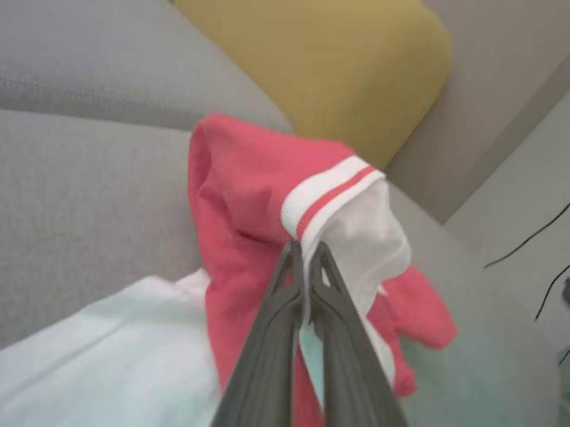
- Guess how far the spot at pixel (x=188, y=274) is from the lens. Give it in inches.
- The spot at pixel (x=188, y=274) sits about 6.7 inches away.
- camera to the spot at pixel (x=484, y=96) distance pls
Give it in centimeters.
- 68.0 centimeters from the camera.
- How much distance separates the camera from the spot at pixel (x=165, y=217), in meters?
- It's roughly 0.199 meters from the lens.
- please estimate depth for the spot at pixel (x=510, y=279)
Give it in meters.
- Around 0.829 meters.
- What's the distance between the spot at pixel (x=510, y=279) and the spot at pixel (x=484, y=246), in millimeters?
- Close to 123 millimeters.
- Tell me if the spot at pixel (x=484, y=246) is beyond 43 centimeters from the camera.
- yes
